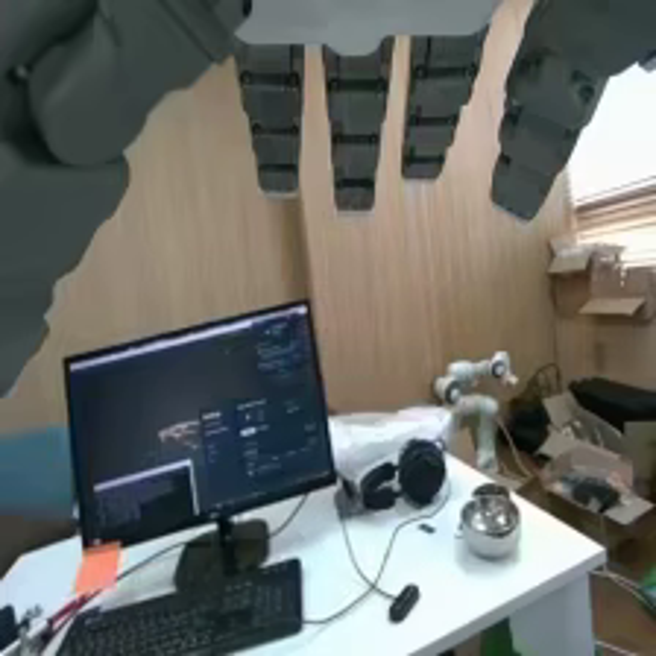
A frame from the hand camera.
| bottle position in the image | Not visible. |
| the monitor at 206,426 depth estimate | 875 millimeters. |
